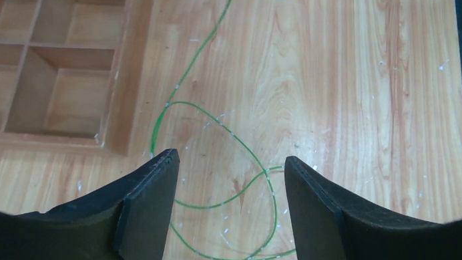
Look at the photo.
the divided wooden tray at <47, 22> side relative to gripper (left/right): Left
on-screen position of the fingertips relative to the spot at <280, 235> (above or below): Above
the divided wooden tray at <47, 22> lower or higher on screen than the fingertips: Higher
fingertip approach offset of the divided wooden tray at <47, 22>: 0.169 m
